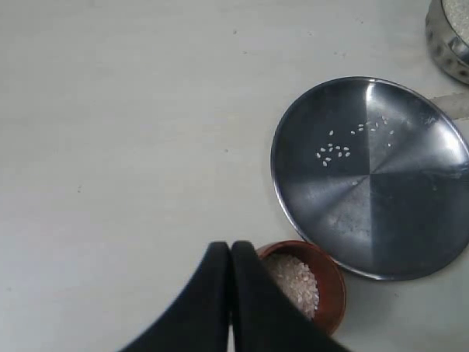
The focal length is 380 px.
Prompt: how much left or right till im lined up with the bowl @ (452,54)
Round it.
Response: right 22 centimetres

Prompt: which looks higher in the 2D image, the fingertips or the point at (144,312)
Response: the fingertips

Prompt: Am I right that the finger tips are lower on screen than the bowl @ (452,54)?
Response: yes

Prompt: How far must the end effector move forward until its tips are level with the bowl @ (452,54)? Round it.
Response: 30 centimetres

